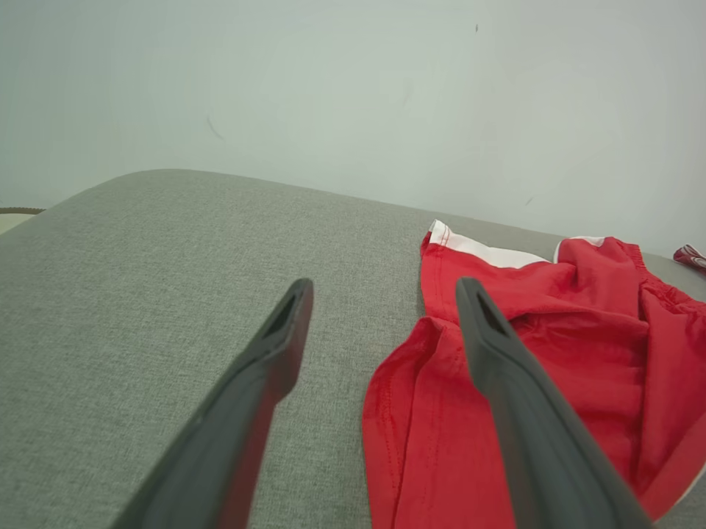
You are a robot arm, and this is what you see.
### Distance of pixel (220,34) from the lens?
50.7 cm.

### Which is nearest the camera out of pixel (538,400) and pixel (612,42)?
Pixel (538,400).

### Is it pixel (452,184) or pixel (621,347) that's closer to the camera?
Pixel (621,347).

### What's the camera's distance to pixel (618,182)?
57.1 cm.

### camera to pixel (417,79) distance pls
51.9 cm.

### How much is the distance from pixel (618,182) to pixel (452,184)?
28.8 cm.

### How far off is pixel (621,347) from pixel (417,79)?
44.8 cm.

